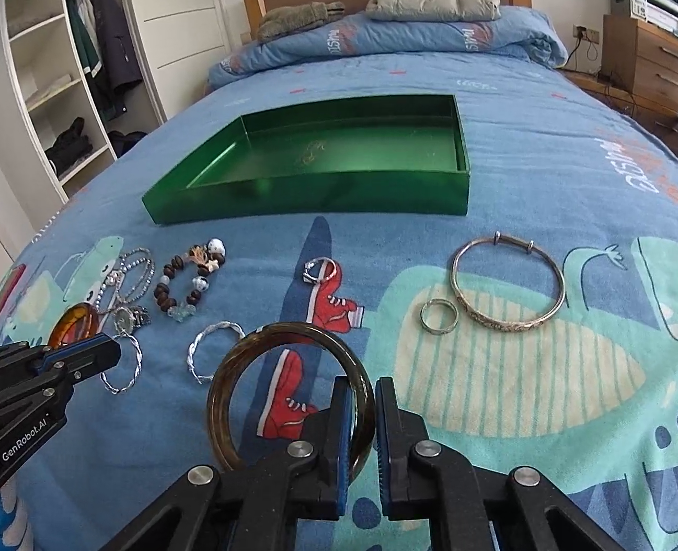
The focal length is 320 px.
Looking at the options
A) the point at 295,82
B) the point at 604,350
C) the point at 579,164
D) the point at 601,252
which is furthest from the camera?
the point at 295,82

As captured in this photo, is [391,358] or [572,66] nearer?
[391,358]

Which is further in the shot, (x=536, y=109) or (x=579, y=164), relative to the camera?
(x=536, y=109)

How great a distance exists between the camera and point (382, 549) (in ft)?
0.29

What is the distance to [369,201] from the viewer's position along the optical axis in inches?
8.75

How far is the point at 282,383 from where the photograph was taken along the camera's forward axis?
152mm

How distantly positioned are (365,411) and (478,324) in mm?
82

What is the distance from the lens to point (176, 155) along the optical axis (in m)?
0.48

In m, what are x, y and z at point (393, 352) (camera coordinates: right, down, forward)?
(0.027, 0.038, 0.154)

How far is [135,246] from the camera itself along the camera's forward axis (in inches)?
11.35

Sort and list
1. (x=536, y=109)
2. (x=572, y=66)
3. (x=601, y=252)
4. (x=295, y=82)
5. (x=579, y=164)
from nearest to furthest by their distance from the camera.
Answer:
(x=601, y=252), (x=579, y=164), (x=536, y=109), (x=295, y=82), (x=572, y=66)

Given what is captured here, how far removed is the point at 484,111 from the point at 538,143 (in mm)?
127

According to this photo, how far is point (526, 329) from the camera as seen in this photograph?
0.14 m

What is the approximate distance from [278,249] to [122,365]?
14.2cm

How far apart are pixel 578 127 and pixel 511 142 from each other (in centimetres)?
16.8

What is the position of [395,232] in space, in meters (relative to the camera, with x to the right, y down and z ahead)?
(0.037, -0.029, 0.209)

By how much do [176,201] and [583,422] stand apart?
0.34m

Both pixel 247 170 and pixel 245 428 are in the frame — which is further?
pixel 247 170

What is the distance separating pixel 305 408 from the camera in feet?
0.47

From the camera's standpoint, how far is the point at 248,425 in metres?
0.14

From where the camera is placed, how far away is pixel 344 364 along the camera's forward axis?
118 mm

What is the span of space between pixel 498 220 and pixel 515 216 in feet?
0.05

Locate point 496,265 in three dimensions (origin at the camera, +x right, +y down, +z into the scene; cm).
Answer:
(9.3, -0.7, 17.5)
